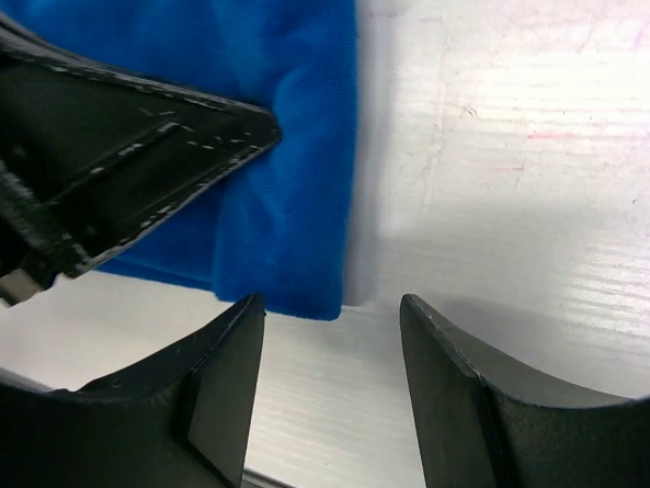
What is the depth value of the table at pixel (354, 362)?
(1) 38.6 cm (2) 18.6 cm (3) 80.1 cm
(2)
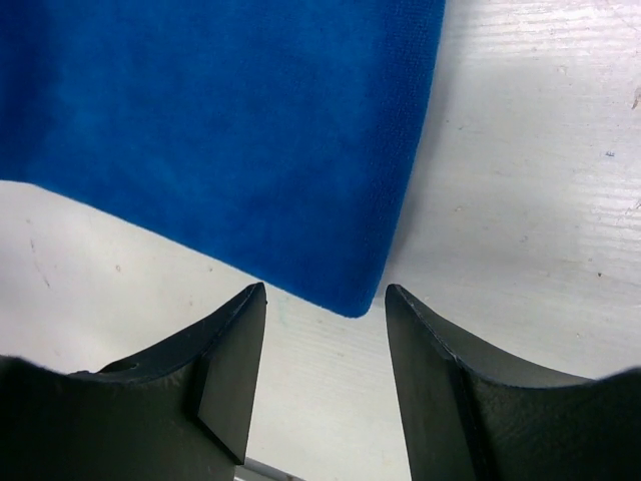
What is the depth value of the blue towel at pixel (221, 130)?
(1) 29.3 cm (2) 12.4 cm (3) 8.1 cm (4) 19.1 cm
(4)
